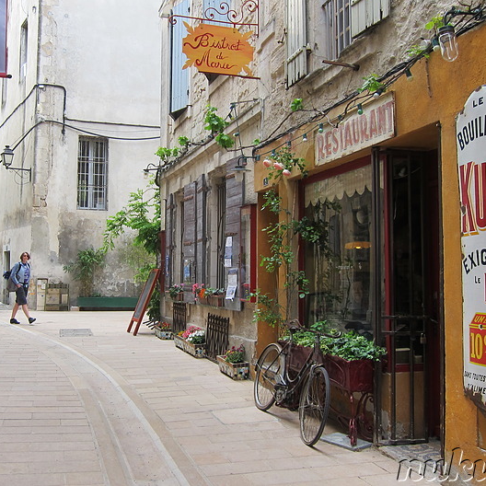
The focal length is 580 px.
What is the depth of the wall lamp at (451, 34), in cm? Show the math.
Edges: (474, 8), (448, 61)
Real span ≈ 40.8 cm
Span in the image = sqrt((474 - 448)^2 + (61 - 8)^2) = 59 px
Distance from the camera = focal length * real span / span in the image = 580 * 40.8 / 59 = 401.1 cm
